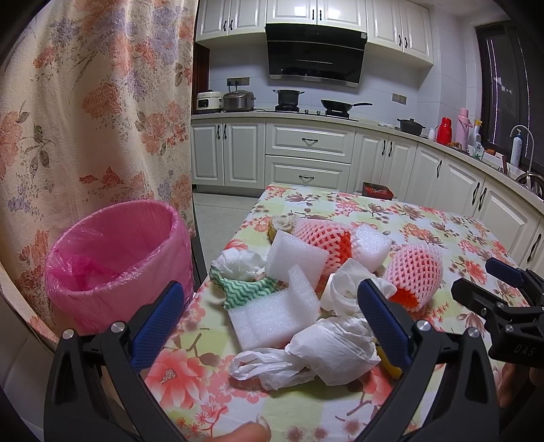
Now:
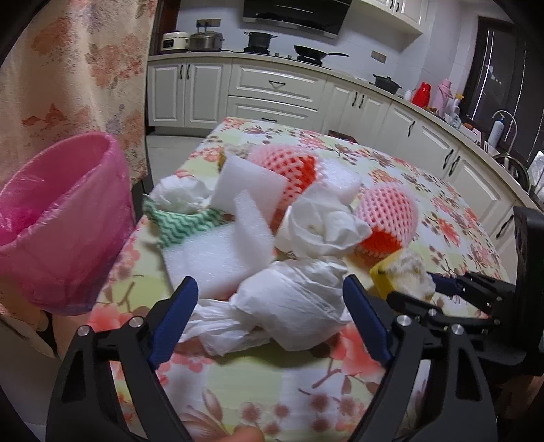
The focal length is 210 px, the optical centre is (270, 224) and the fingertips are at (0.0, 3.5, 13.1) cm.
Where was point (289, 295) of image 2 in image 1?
[331, 343]
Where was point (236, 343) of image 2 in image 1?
[289, 380]
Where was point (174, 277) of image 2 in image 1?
[240, 331]
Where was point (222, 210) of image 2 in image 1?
[277, 279]
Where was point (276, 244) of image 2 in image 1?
[321, 305]
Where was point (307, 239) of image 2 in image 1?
[345, 302]
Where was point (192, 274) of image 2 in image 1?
[255, 329]
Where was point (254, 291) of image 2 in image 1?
[304, 340]
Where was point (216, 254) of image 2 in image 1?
[273, 314]
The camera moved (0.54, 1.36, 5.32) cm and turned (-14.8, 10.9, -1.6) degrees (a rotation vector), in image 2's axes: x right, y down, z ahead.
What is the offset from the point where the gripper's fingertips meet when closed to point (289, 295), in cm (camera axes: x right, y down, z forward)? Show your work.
Match in image 1: (331, 343)
Lens distortion: too large to triangulate
Depth by eye ≈ 12.7 cm
Right of the camera ≈ 1.2 cm
Down from the camera ≈ 4.5 cm
From the fingertips = (right, down, depth) - fingertips = (1.2, 4.5, 12.7) - (0.0, 3.5, 13.1) = (1.2, 1.0, -0.4) cm
Is that point where the fingertips would close? yes
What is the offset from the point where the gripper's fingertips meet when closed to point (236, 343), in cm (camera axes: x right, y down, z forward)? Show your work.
Match in image 1: (289, 380)
Lens distortion: too large to triangulate
Depth by eye ≈ 13.3 cm
Right of the camera ≈ -2.4 cm
Down from the camera ≈ 8.6 cm
From the fingertips = (right, down, depth) - fingertips = (-2.4, 8.6, 13.3) - (0.0, 3.5, 13.1) = (-2.4, 5.1, 0.2) cm
Is that point where the fingertips would close? no
